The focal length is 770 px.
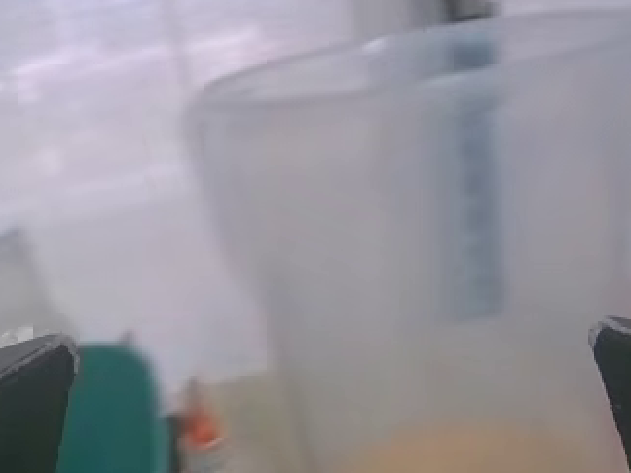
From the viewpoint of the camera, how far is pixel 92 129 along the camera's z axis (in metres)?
0.602

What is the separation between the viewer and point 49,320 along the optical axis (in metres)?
0.443

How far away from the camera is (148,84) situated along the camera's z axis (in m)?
0.601

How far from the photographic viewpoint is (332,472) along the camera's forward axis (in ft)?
1.096

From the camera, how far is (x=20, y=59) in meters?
0.578

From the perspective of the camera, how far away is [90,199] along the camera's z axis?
613 mm

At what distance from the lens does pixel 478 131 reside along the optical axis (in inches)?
10.91

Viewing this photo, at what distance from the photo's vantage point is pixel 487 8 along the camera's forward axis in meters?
0.614

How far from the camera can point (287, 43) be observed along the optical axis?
0.615m
